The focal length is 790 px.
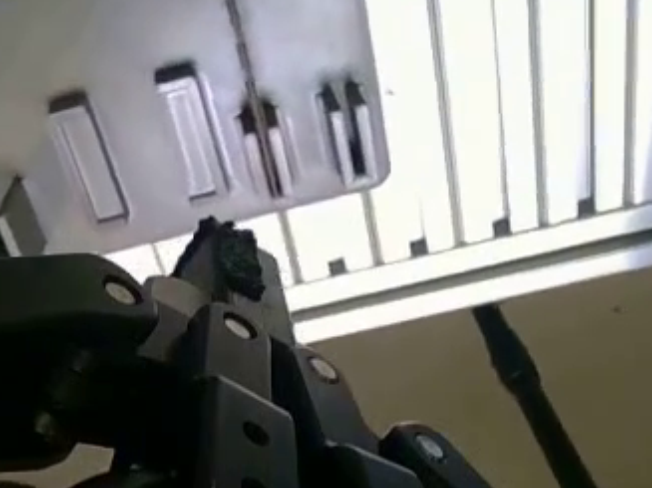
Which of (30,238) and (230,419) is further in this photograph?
(30,238)

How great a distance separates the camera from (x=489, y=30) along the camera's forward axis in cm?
34.6

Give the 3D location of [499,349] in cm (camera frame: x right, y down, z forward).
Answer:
(15.9, 10.0, 76.0)

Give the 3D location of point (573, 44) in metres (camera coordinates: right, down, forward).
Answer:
(0.102, -0.083, 0.354)

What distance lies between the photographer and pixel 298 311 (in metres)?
0.405

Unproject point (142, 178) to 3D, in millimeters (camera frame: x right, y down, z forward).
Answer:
(-81, -29, 344)

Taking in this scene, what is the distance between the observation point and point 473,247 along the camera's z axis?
1.298 ft

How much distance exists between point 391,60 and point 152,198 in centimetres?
11.8

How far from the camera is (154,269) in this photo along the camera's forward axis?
377 mm

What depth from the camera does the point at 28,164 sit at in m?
0.334

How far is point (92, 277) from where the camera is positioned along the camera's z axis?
10.6 centimetres

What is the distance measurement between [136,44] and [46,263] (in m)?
0.234

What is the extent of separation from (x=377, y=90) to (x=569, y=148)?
0.096 metres

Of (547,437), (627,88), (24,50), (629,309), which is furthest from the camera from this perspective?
(629,309)

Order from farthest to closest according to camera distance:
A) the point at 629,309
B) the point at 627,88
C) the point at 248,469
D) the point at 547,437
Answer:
the point at 629,309, the point at 547,437, the point at 627,88, the point at 248,469

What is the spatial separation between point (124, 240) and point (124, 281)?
25.4 cm

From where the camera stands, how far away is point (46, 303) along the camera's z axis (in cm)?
9.4

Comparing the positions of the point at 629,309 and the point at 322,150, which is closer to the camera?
the point at 322,150

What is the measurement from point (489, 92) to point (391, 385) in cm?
109.6

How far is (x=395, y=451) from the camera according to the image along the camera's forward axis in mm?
112

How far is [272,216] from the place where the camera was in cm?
37.2

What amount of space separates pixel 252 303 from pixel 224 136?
0.213 m

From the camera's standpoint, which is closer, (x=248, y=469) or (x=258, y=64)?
(x=248, y=469)
